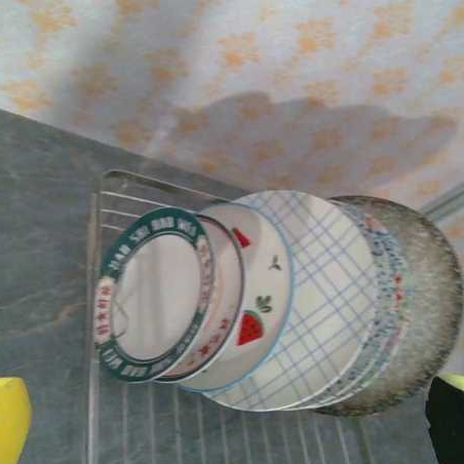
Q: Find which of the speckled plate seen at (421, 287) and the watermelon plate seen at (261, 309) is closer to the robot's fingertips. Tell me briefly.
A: The watermelon plate.
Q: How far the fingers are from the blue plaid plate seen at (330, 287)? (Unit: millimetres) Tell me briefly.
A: 347 mm away.
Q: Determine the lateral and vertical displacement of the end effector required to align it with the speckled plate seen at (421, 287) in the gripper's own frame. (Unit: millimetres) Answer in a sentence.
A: In the end effector's frame, pointing the fingers straight at the speckled plate seen at (421, 287) calls for a shift of 209 mm to the right and 154 mm down.
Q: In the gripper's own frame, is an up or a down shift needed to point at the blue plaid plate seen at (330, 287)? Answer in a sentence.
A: In gripper coordinates, pointing straight at the blue plaid plate seen at (330, 287) requires the gripper to move down.
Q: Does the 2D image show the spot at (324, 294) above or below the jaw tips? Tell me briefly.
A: In the 2D image, the spot at (324, 294) is above the jaw tips.
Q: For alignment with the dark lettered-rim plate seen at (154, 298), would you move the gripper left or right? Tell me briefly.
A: Left, I think.
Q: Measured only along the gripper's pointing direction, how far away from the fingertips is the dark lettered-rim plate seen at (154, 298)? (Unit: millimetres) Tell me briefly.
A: Roughly 280 mm.
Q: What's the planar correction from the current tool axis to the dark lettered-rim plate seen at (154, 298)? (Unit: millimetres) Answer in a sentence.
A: Shift 73 mm to the left and 155 mm down.
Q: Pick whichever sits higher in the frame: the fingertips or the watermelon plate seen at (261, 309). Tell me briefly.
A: The watermelon plate seen at (261, 309) is higher in the frame.
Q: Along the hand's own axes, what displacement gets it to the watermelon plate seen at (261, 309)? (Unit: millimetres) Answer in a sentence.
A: In the gripper's own frame, the offset from the fingertips to the watermelon plate seen at (261, 309) is 35 mm to the right, 158 mm down and 265 mm forward.
